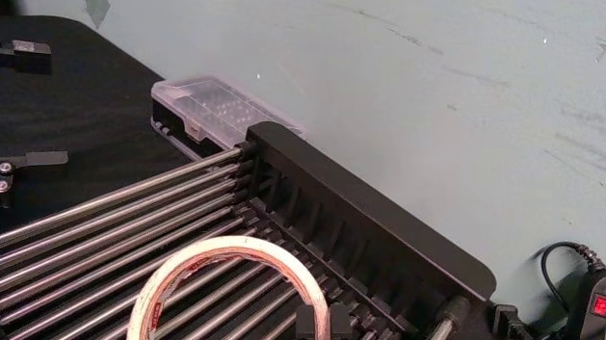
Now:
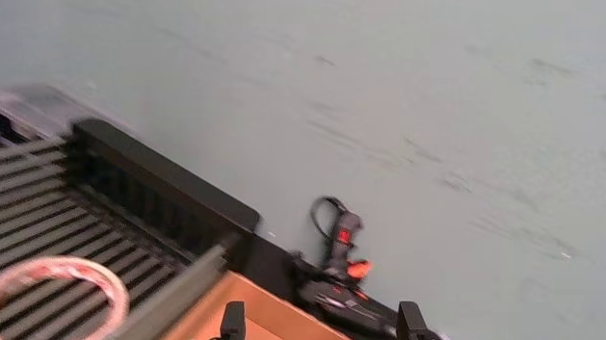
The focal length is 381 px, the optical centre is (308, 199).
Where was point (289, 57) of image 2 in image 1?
[548, 43]
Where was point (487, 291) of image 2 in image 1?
out of view
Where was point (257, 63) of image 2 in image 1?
[490, 51]
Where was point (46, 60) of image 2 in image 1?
[213, 48]
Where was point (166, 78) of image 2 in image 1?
[350, 70]
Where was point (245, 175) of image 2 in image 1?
[441, 197]
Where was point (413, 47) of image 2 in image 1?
out of view
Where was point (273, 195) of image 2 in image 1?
[479, 226]
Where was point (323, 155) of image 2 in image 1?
[576, 186]
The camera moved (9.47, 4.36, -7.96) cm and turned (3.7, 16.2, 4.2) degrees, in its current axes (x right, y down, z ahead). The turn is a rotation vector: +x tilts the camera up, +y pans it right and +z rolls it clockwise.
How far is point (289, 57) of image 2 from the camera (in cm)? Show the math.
Match in image 1: (548, 43)
Lens distortion: small
Corrected for the turn = (548, 43) rotated by (-3.7, -16.2, -4.2) degrees = (405, 76)
Parallax in x = 405 − 289 = 116 px
Pixels from centre = 405 − 308 = 97 px
Depth = (focal length × move right − pixels from centre × move ahead) ÷ parallax = (381 × 9.47 − 97 × (-7.96)) ÷ 116 = (3608.07 − (-772.12)) ÷ 116 = 4380.19 ÷ 116 = 37.8 cm
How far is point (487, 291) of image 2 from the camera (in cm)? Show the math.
Match in image 1: out of view, so can't triangulate
Depth by eye ≈ 38.2 cm
